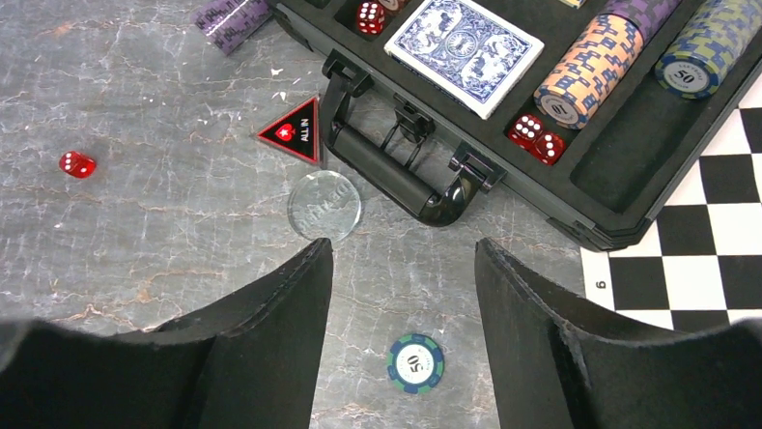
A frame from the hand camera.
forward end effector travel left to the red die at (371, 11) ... 22.8cm.
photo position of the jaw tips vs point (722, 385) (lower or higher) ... Higher.
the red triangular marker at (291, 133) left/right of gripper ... Left.
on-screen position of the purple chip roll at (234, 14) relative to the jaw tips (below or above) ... Above.
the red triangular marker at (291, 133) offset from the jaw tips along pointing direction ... 17.7cm.
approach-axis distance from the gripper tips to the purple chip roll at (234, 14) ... 25.7cm.
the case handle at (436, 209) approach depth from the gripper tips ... 10.1cm.
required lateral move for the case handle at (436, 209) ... Right.
